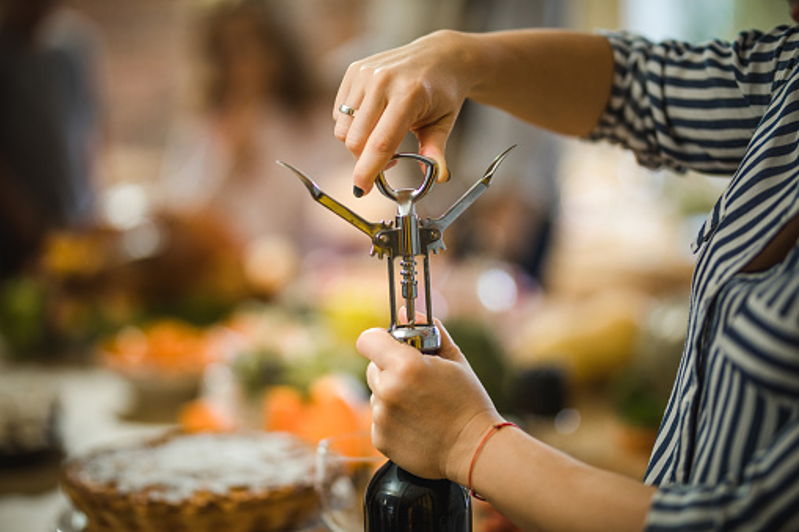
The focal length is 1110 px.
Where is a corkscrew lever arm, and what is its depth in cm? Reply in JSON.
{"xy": [336, 206], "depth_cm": 78.2}
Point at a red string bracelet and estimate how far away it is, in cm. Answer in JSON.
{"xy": [481, 448], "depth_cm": 75.6}
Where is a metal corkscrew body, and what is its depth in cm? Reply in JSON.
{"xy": [407, 244], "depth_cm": 79.3}
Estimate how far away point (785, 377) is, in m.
0.687
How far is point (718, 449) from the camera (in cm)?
72.0
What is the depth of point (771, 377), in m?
0.692
